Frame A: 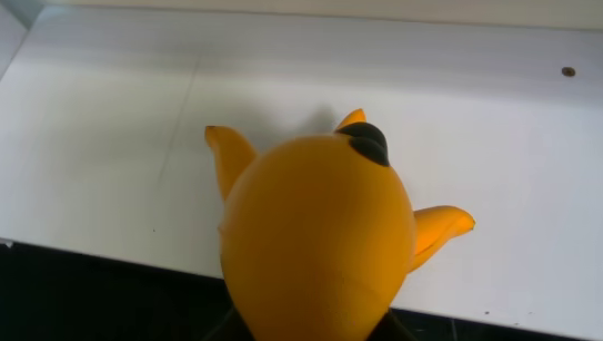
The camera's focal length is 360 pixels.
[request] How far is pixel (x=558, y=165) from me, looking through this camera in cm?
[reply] 21.6 centimetres
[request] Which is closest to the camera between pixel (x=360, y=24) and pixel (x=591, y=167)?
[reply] pixel (x=591, y=167)
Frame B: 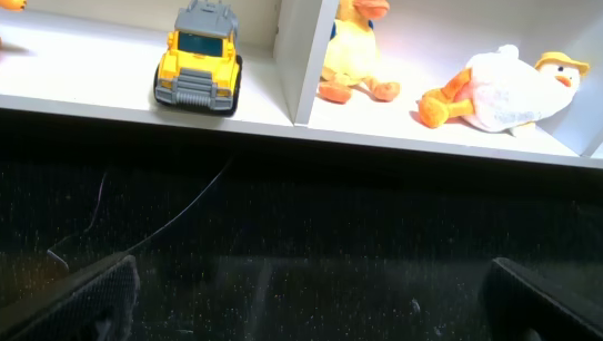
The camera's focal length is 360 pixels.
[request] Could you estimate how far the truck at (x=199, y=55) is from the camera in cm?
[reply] 26.0 centimetres
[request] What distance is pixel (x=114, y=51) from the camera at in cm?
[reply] 34.7 centimetres
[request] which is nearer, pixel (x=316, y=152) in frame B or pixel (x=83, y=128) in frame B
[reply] pixel (x=83, y=128) in frame B
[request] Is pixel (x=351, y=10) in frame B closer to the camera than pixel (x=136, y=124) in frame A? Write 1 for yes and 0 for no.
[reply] 0
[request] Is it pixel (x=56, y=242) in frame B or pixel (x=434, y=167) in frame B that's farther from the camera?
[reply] pixel (x=434, y=167) in frame B
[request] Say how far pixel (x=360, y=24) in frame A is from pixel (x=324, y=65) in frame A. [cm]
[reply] 4.5 centimetres
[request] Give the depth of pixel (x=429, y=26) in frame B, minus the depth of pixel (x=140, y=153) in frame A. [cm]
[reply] 18.7 centimetres
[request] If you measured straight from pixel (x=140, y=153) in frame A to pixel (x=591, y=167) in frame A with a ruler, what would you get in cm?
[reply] 27.9 centimetres
